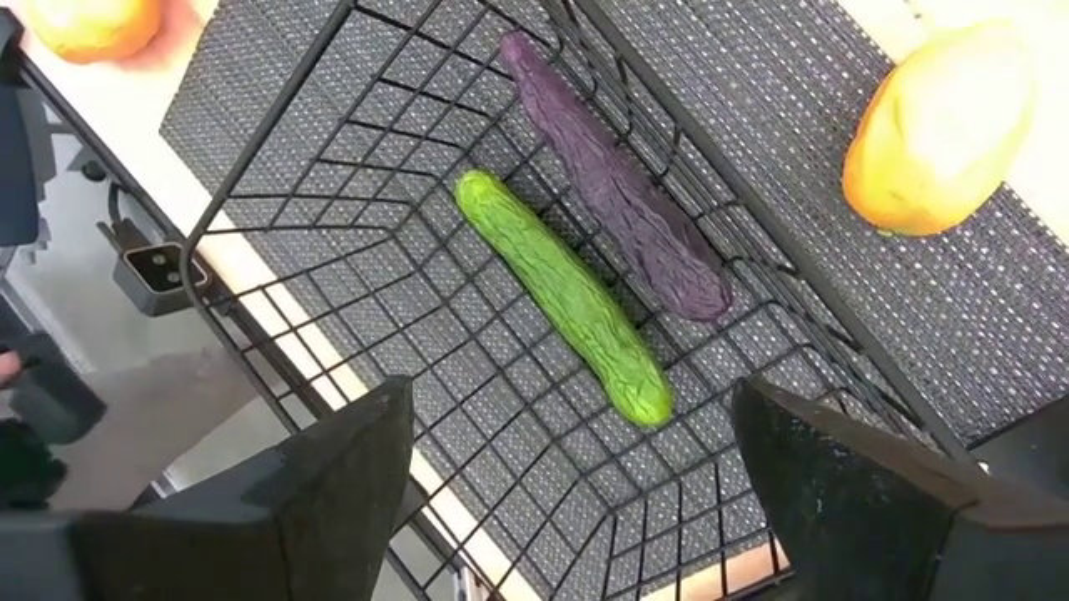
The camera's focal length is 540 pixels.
1. For this image, determine the depth of the green cucumber. Reply in plain English.
282 millimeters or so.
2. I'd like the real length of the green cucumber, please. Reply in plain English.
I'd say 165 millimeters.
3. How wide does the green cucumber measure? Reply in plain English.
Around 32 millimeters, I'd say.
